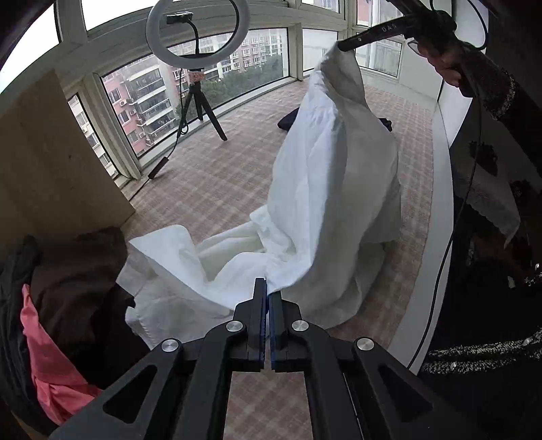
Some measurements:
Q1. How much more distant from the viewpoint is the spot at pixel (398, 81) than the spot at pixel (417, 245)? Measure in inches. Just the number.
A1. 27.5

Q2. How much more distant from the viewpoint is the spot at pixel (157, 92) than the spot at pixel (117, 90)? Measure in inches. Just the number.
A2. 4.1

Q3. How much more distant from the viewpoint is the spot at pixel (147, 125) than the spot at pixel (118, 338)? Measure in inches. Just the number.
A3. 11.6

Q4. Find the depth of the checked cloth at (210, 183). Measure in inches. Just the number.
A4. 16.1

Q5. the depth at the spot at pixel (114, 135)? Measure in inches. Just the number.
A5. 15.7

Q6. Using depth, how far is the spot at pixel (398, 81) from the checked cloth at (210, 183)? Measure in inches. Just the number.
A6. 61.0

